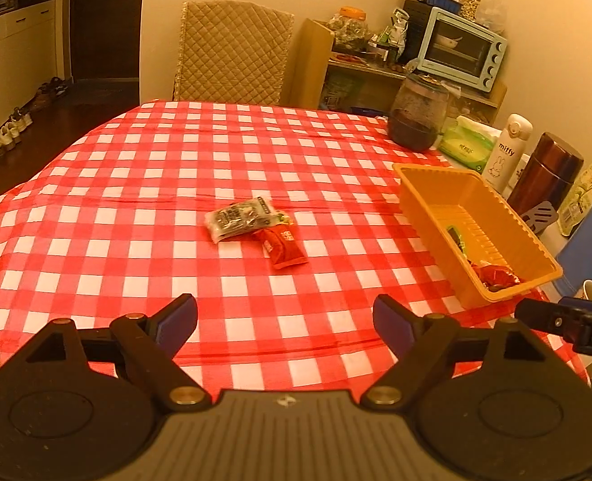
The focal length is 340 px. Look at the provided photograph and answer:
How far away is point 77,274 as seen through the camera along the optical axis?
12.75 inches

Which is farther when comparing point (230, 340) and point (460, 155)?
point (460, 155)

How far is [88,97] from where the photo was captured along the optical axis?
224.9cm

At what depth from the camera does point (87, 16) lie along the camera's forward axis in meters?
2.066

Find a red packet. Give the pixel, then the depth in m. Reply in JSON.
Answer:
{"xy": [282, 246], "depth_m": 0.396}

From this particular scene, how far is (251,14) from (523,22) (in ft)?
3.956

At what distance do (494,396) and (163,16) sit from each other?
5.162ft

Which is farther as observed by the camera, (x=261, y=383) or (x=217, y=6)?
(x=217, y=6)

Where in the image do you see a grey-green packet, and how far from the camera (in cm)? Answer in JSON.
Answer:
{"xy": [239, 218], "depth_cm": 40.7}

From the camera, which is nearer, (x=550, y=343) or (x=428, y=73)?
(x=550, y=343)

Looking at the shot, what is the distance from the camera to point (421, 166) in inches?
20.75

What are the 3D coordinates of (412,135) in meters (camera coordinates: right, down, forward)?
(0.262, -0.231, 0.694)

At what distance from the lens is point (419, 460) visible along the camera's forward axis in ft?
0.145

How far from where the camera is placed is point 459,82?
1.277 m

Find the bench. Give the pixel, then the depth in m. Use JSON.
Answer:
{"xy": [150, 184], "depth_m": 0.461}

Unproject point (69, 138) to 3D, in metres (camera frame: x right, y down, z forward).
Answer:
(-1.518, -0.662, 1.803)

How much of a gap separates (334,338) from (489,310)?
0.783 feet

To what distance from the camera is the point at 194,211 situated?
1.439ft

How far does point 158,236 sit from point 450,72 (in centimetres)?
139.2

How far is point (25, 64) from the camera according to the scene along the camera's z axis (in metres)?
1.664
